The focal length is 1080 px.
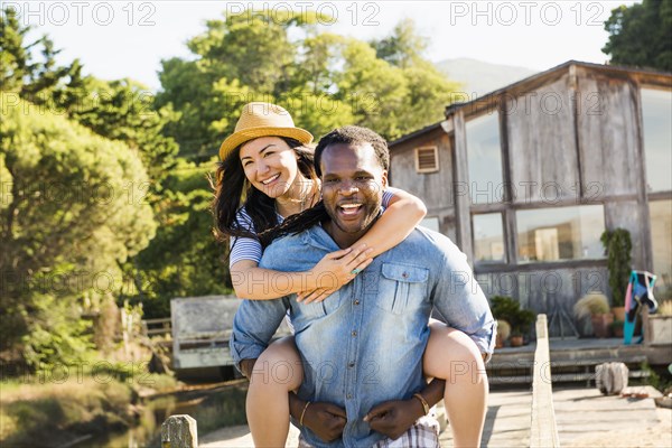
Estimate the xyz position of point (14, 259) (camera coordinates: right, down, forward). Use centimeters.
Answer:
(-740, 81, 2492)

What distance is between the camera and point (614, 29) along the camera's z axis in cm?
4178

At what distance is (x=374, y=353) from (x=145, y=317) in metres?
39.2

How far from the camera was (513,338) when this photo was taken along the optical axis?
18.5 m

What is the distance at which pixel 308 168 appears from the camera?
4191 mm

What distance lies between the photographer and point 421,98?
4947cm

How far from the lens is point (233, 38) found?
4175 centimetres

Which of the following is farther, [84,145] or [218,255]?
[218,255]

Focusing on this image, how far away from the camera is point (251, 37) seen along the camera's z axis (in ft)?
136

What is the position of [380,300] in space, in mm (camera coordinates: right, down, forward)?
(131, 226, 3199)

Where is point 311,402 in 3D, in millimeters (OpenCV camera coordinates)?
(-72, 535, 3246)

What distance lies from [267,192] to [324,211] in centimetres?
61

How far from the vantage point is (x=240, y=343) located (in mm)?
3393

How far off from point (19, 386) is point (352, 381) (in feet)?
77.8

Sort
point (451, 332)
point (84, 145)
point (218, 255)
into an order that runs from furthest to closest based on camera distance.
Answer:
point (218, 255)
point (84, 145)
point (451, 332)

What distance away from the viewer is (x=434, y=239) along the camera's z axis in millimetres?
3305

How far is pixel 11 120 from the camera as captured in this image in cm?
2312

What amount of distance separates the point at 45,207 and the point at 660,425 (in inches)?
657

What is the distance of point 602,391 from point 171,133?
25.0 meters

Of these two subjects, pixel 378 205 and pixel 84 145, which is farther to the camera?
pixel 84 145

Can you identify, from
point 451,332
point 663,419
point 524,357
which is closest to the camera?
point 451,332

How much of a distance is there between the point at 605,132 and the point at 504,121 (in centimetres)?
186
